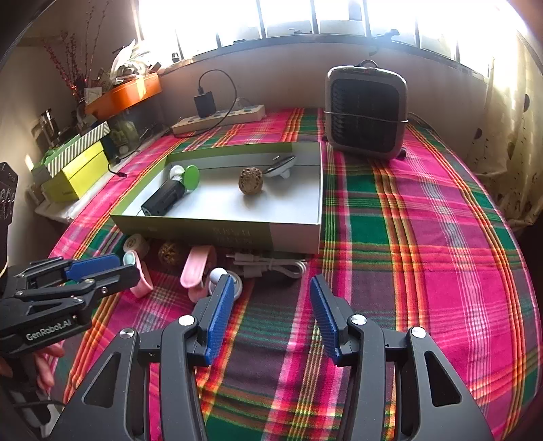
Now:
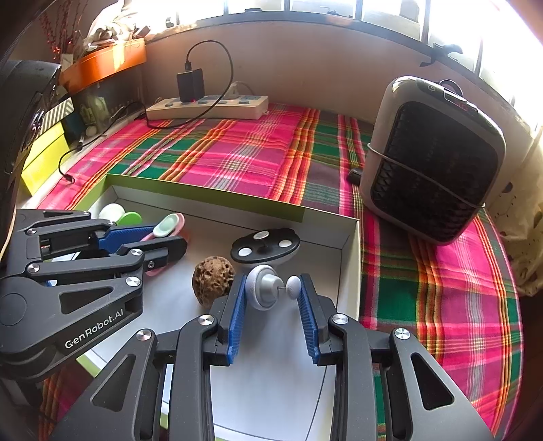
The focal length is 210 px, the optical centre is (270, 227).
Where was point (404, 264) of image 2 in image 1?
[362, 168]
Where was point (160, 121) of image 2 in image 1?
[185, 133]
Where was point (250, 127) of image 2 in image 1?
[255, 125]
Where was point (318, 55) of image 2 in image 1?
[293, 67]
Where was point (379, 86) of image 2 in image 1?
hidden
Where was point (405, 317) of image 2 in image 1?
[368, 190]
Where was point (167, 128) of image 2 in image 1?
[193, 136]
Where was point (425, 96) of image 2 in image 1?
[343, 74]
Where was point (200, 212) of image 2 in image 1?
[235, 163]
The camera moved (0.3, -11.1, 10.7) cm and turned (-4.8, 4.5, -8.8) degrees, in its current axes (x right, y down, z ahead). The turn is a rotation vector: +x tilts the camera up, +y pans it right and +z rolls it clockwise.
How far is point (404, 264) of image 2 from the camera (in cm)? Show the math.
Match in image 1: (362, 168)
Lens distortion: too large to triangulate
Estimated depth ≈ 14.7 cm
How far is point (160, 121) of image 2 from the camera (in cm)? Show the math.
Match in image 1: (185, 133)
Lens distortion: too large to triangulate
Estimated depth ≈ 33.8 cm
